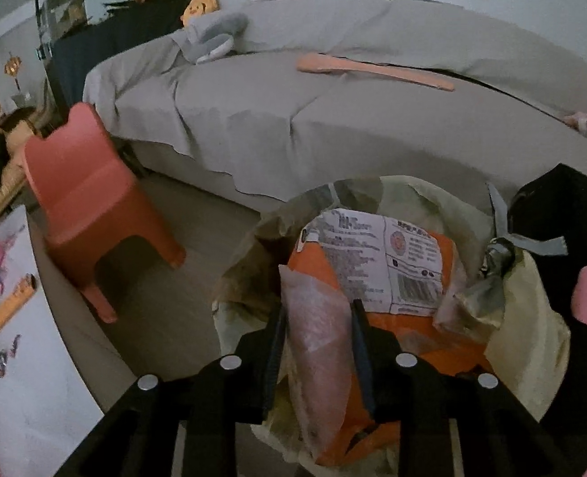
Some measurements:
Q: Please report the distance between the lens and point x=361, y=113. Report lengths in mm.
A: Estimated at 497mm.
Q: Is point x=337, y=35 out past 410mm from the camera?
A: yep
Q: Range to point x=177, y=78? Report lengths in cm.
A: 83.9cm or so.
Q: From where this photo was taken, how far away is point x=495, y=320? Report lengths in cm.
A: Roughly 11.9cm from the viewpoint.
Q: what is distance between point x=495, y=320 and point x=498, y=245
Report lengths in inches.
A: About 2.2in apart.
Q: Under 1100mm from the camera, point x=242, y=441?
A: yep
